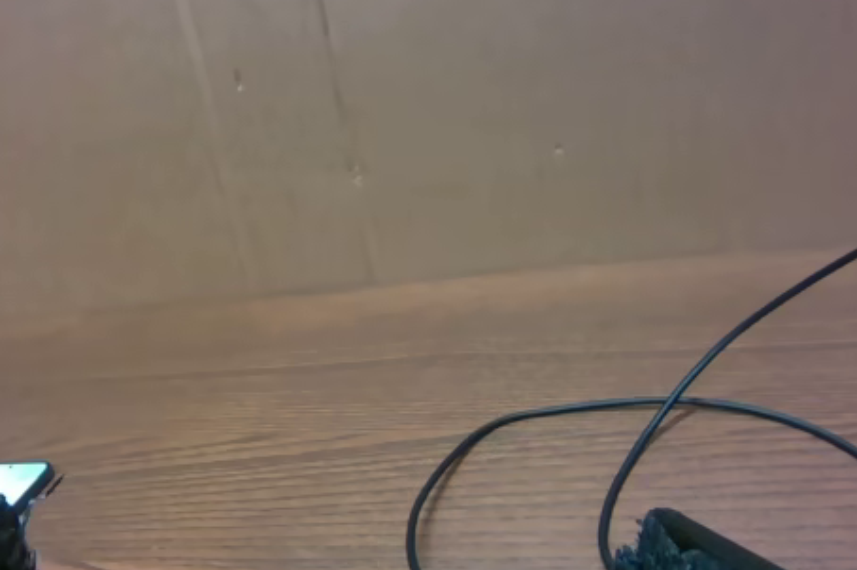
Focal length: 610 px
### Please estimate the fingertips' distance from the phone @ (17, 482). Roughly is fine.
Something like 430 mm.

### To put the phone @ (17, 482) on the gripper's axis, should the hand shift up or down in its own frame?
It's down in the gripper's frame.

